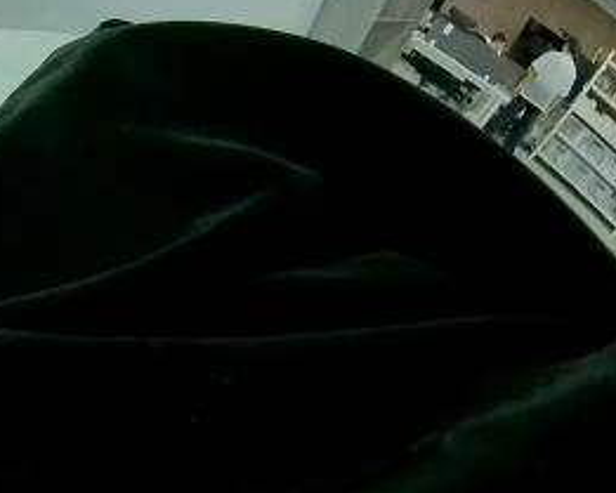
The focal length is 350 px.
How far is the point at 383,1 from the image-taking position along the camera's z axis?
2.359ft

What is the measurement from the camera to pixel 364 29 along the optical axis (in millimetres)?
771

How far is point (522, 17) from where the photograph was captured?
4.159m

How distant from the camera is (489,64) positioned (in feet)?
10.216

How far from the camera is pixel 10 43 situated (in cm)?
16.6

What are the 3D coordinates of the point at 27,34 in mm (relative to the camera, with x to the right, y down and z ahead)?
(-207, -154, 181)

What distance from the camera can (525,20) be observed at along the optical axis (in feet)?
13.696

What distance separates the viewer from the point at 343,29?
785 millimetres

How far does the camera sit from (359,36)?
784mm

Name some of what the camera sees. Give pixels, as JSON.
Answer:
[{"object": "cloth bag", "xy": [234, 336]}]
